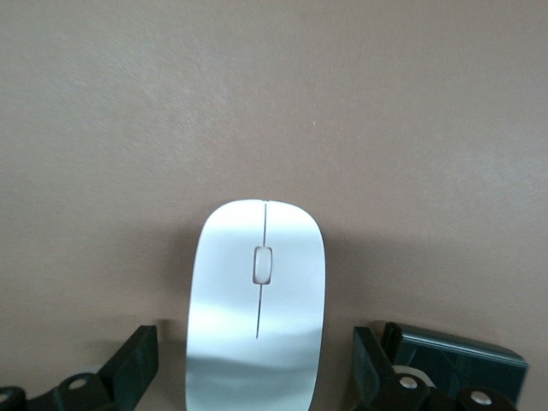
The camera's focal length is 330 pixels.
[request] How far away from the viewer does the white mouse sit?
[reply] The distance between the lens and the white mouse is 15 centimeters.
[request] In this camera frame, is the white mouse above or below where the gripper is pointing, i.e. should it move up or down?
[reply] Aiming the end effector at the white mouse requires, in the camera image, a move up.
